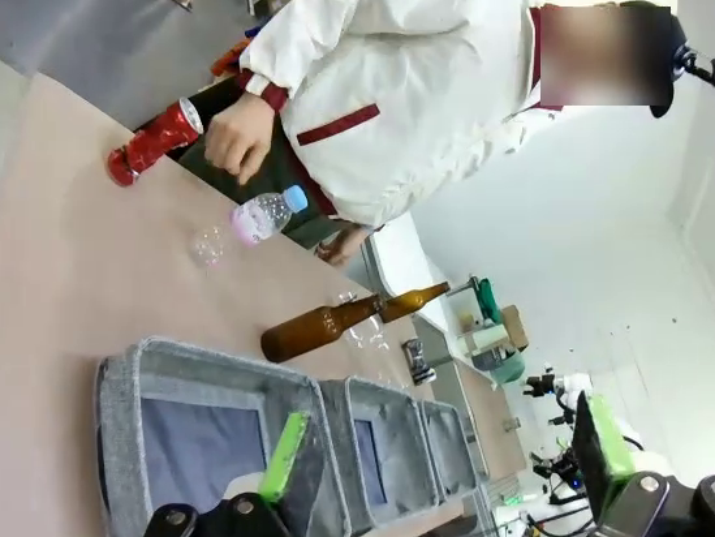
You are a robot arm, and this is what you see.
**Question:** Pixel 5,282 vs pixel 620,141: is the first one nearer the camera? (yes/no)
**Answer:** Yes.

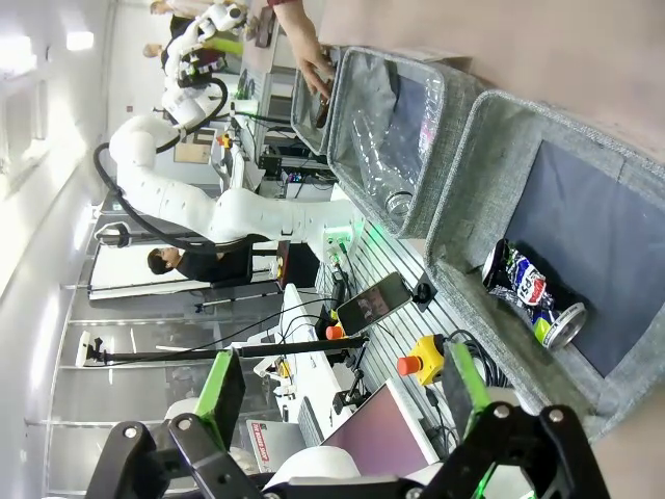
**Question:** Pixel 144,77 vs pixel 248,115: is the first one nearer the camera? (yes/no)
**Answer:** No.

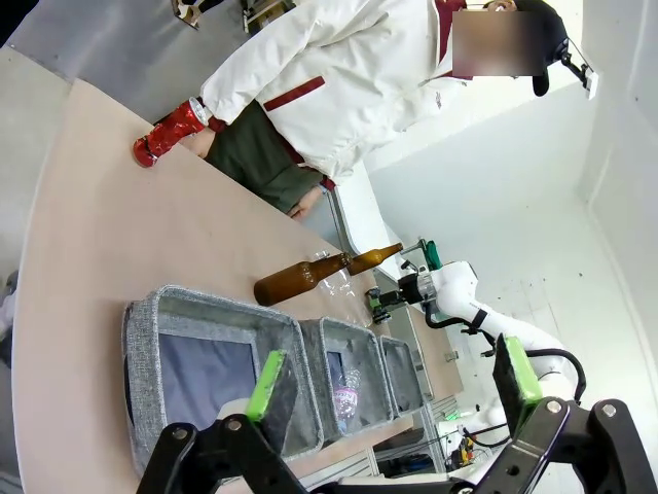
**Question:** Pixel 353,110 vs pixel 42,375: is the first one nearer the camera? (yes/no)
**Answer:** No.

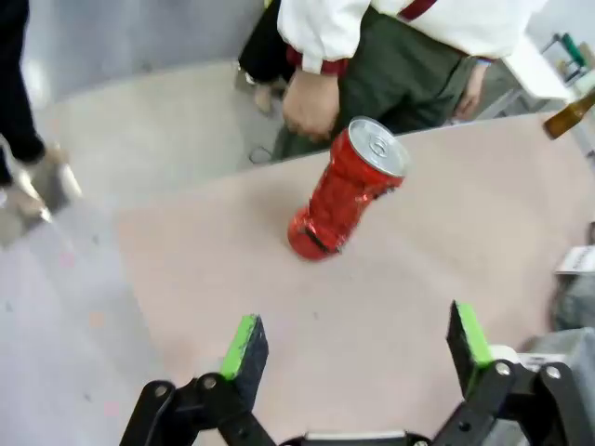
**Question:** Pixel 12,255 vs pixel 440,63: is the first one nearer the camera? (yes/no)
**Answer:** No.

